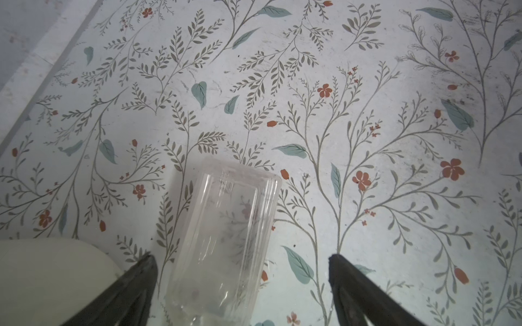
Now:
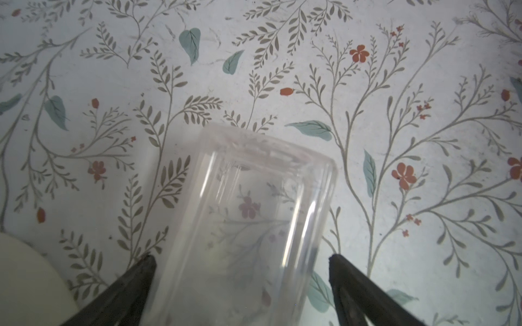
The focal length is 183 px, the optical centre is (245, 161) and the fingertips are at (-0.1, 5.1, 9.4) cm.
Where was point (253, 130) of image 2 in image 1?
[248, 154]
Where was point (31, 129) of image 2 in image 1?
[91, 165]
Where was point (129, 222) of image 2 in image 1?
[164, 227]
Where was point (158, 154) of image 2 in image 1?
[181, 177]
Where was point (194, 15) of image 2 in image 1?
[201, 71]
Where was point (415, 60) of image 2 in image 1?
[367, 92]
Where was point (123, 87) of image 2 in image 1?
[153, 130]
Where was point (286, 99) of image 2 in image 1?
[271, 129]
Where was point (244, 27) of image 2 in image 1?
[238, 78]
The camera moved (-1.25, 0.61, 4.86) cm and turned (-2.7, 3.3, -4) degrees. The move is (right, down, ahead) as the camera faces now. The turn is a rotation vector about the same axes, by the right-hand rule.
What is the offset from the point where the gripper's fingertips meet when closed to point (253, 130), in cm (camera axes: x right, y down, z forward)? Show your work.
Match in image 1: (248, 154)
Lens distortion: small
Corrected for the turn = (248, 154) rotated by (2.7, -3.3, 4) degrees = (238, 145)
Shift in x = 238 − 253 = -15 px
Pixels from centre = 238 − 245 = -7 px
Depth = (focal length × move right − pixels from centre × move ahead) ÷ shift = (183 × (-1.25) − (-7) × 4.86) ÷ (-15) = (-228.75 − (-34.02)) ÷ (-15) = -194.73 ÷ (-15) = 13.0 cm
Right of the camera = (x − centre x) × depth ÷ focal length = (253 − 245) × 13.0 ÷ 183 = 0.6 cm
Down from the camera = (y − centre y) × depth ÷ focal length = (130 − 161) × 13.0 ÷ 183 = -2.2 cm
Offset = (right, down, depth) − fingertips = (0.6, -2.2, 13.0) − (-0.1, 5.1, 9.4) = (0.7, -7.3, 3.6) cm
If I closed now, would that point be between the fingertips? no
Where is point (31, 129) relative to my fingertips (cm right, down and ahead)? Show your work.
Match in image 1: (91, 165)
Lens distortion: small
Corrected for the turn = (91, 165) rotated by (2.7, -3.3, 4) degrees = (72, 145)
Shift in x = 72 − 31 = 41 px
Pixels from centre = 72 − 245 = -173 px
Depth = (focal length × move right − pixels from centre × move ahead) ÷ shift = (183 × (-1.25) − (-173) × 4.86) ÷ 41 = (-228.75 − (-840.78)) ÷ 41 = 612.03 ÷ 41 = 14.9 cm
Right of the camera = (x − centre x) × depth ÷ focal length = (31 − 245) × 14.9 ÷ 183 = -17.4 cm
Down from the camera = (y − centre y) × depth ÷ focal length = (129 − 161) × 14.9 ÷ 183 = -2.6 cm
Offset = (right, down, depth) − fingertips = (-17.4, -2.6, 14.9) − (-0.1, 5.1, 9.4) = (-17.3, -7.7, 5.5) cm
If I closed now, would that point be between the fingertips? no
